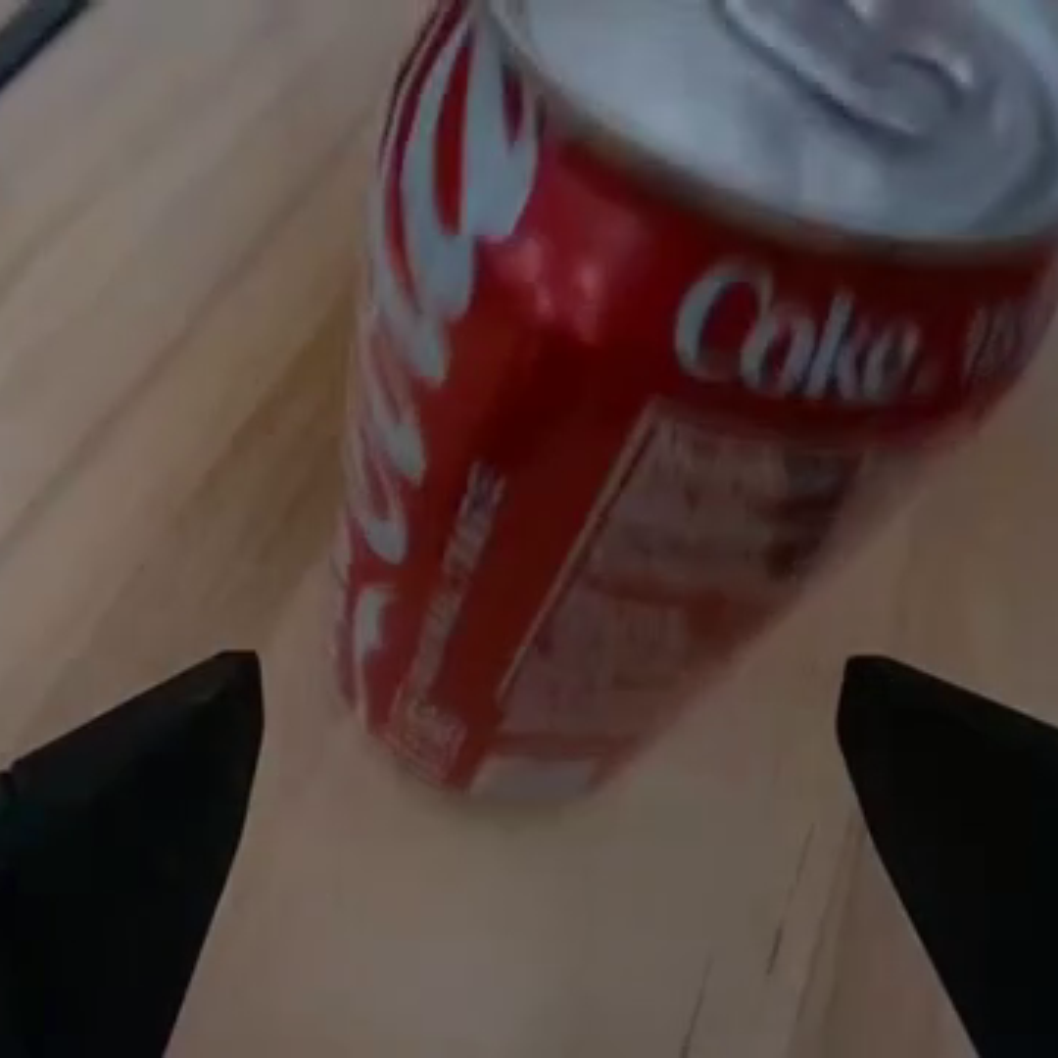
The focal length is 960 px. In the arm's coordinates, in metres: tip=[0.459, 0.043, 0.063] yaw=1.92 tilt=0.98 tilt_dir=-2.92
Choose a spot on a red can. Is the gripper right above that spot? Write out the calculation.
Red can: at (724, 204)
Spot straight below the gripper: (561, 704)
Offset right in the image ≈ -0.003 m
Offset up in the image ≈ 0.011 m
Image right, in the arm's axes = (cos(yaw), sin(yaw)) = (cos(1.92), sin(1.92)) = (-0.342, 0.940)
Image up, in the arm's axes = (-sin(yaw), cos(yaw)) = (-0.940, -0.342)
Move = offset right · image right + offset up · image up = -0.003 · (-0.342, 0.940) + 0.011 · (-0.940, -0.342) = (-0.009, -0.007) m
Goal = tip + move = (0.459, 0.043) + (-0.009, -0.007) = (0.450, 0.036) m
Distance to move = √((-0.009)² + (-0.007)²) = 0.011 m
Lined up (within 0.02 m)? 0.011 < 0.02, so yes
